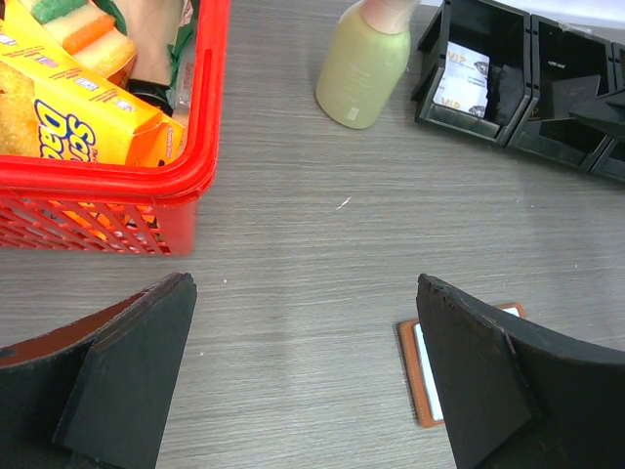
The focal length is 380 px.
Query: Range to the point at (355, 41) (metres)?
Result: Somewhere near 0.366 m.
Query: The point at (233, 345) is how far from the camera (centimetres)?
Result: Roughly 37.0 cm from the viewpoint.
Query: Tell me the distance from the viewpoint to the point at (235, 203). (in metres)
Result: Roughly 0.416 m from the viewpoint.
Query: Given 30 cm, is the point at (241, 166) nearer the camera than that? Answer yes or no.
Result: No.
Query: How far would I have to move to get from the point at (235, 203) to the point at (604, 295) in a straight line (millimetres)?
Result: Straight line: 463 mm.
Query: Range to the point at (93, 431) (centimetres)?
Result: Roughly 7.9 cm from the viewpoint.
